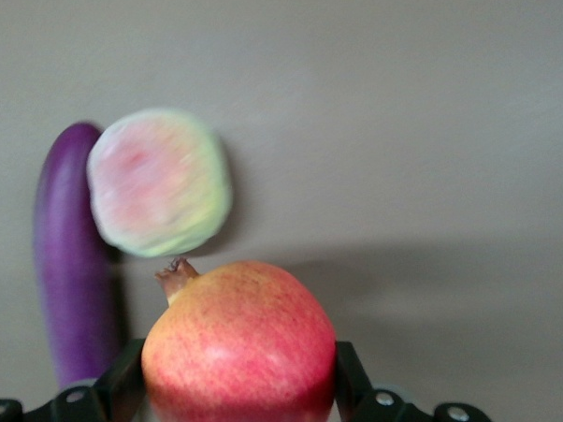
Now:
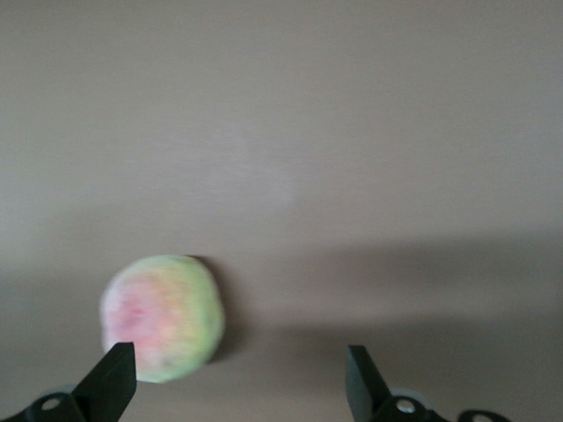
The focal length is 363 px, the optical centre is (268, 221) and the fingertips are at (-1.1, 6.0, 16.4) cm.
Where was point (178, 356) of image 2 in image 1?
[184, 211]
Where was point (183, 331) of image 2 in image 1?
[191, 182]
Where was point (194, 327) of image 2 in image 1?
[203, 181]
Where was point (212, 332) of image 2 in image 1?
[221, 197]
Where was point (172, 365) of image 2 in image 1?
[176, 222]
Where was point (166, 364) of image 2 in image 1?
[168, 220]
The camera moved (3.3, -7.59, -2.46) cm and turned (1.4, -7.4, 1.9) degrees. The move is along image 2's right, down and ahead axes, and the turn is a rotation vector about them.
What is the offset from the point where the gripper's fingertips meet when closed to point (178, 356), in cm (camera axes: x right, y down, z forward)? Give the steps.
Match in image 1: (184, 211)
Lens distortion: small
Corrected for the turn = (184, 211) rotated by (-1.4, 7.4, -1.9) degrees = (232, 222)
Parallax in y = 222 - 356 = -134 px
Pixels from centre = 222 - 221 = 1 px
Depth = (focal length · move down - pixels from centre · move ahead) / parallax = (363 · (-7.59) - 1 · (-2.46)) / (-134) = (-2755.17 - (-2.46)) / (-134) = -2752.71 / (-134) = 20.5 cm
Right of the camera = (x - centre x) · depth / focal length = (178 - 268) · 20.5 / 363 = -5.1 cm
Down from the camera = (y - centre y) · depth / focal length = (356 - 221) · 20.5 / 363 = 7.6 cm
Offset = (right, down, depth) - fingertips = (-5.1, 7.6, 20.5) - (-1.1, 6.0, 16.4) = (-4.0, 1.6, 4.1) cm
Between the fingers? no
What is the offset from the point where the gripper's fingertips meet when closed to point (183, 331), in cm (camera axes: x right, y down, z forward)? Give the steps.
Match in image 1: (191, 182)
Lens distortion: small
Corrected for the turn = (191, 182) rotated by (-1.4, 7.4, -1.9) degrees = (238, 193)
Parallax in y = 193 - 331 = -138 px
Pixels from centre = 193 - 221 = -28 px
Depth = (focal length · move down - pixels from centre · move ahead) / parallax = (363 · (-7.59) - (-28) · (-2.46)) / (-138) = (-2755.17 - 68.88) / (-138) = -2824.05 / (-138) = 20.5 cm
Right of the camera = (x - centre x) · depth / focal length = (183 - 268) · 20.5 / 363 = -4.8 cm
Down from the camera = (y - centre y) · depth / focal length = (331 - 221) · 20.5 / 363 = 6.2 cm
Offset = (right, down, depth) - fingertips = (-4.8, 6.2, 20.5) - (-1.1, 6.0, 16.4) = (-3.7, 0.2, 4.1) cm
Between the fingers? no
